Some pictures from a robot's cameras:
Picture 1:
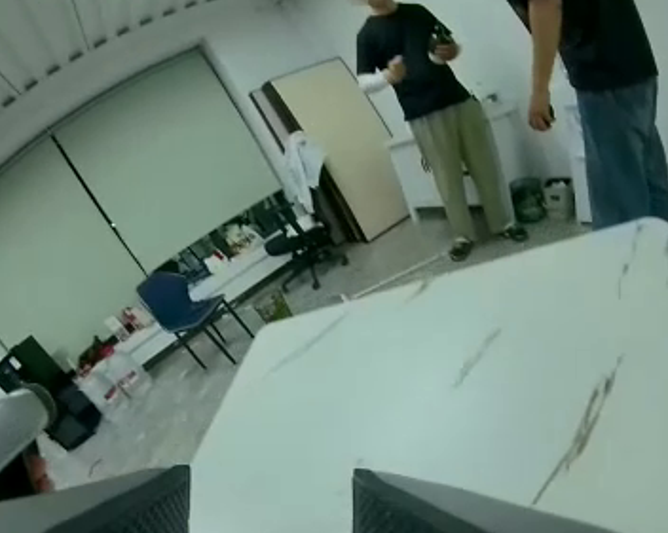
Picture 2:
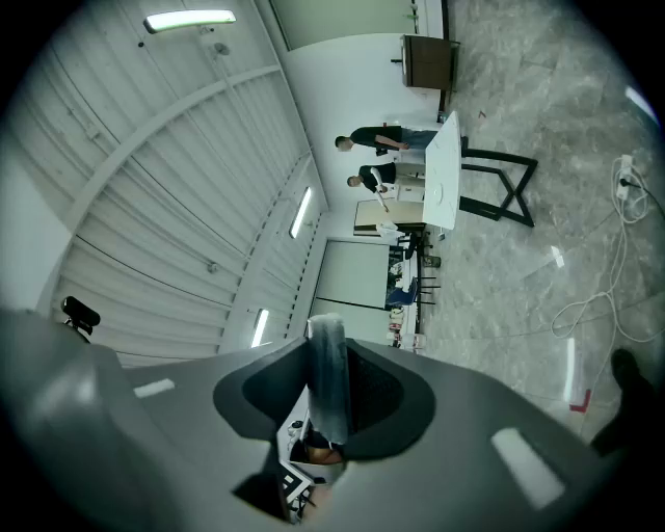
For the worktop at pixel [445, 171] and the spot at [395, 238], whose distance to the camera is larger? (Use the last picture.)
The spot at [395, 238]
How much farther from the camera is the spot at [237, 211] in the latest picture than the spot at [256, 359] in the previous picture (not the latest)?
143 cm
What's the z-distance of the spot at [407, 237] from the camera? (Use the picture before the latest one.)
Approx. 272 cm
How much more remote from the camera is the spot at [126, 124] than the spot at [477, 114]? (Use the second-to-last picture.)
Approx. 79 cm
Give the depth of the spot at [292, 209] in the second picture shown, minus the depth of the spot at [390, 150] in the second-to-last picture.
56 cm
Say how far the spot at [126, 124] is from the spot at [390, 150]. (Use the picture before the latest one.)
Approx. 261 cm
